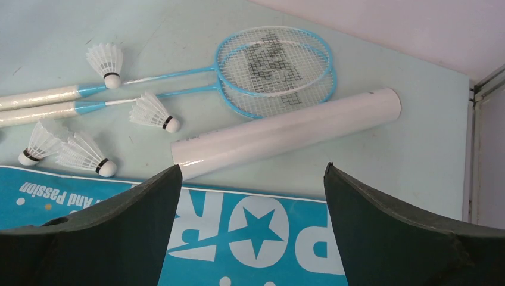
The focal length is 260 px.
<question>If you were moving the white feathered shuttlecock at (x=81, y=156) instead, would you move it right or left, as the camera sees it, to put it dead centre?</question>
<answer>right</answer>
<question>Always grabbing the leftmost remaining item in view, which of the white feathered shuttlecock or the long white tube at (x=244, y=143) gets picked second?</question>
<answer>the long white tube</answer>
